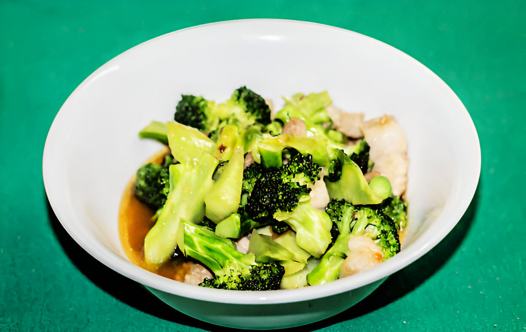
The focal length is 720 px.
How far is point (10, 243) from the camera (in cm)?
35.7
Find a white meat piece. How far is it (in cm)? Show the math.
Pixel: (389, 151)
Edge pixels: (377, 118), (402, 193)
Size in the image = √((402 − 377)² + (193 − 118)²) = 79 px
Real size ≈ 3.7 cm
Distance = focal length × real size ÷ size in the image = 720 × 3.7 ÷ 79 = 33.7 cm
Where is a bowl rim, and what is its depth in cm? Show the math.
Pixel: (260, 296)
Edge pixels: (58, 214), (468, 204)
Size in the image = √((468 − 58)² + (214 − 204)²) = 410 px
Real size ≈ 14.9 cm
Distance = focal length × real size ÷ size in the image = 720 × 14.9 ÷ 410 = 26.2 cm
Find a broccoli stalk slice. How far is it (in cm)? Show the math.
Pixel: (180, 206)
Edge pixels: (149, 264), (208, 153)
Size in the image = √((208 − 149)² + (264 − 153)²) = 126 px
Real size ≈ 5.5 cm
Distance = focal length × real size ÷ size in the image = 720 × 5.5 ÷ 126 = 31.4 cm
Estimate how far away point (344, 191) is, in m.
0.312
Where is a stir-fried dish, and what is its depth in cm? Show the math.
Pixel: (267, 194)
Edge pixels: (121, 206), (405, 181)
Size in the image = √((405 − 121)² + (206 − 181)²) = 285 px
Real size ≈ 12.4 cm
Distance = focal length × real size ÷ size in the image = 720 × 12.4 ÷ 285 = 31.3 cm
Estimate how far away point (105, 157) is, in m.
0.336
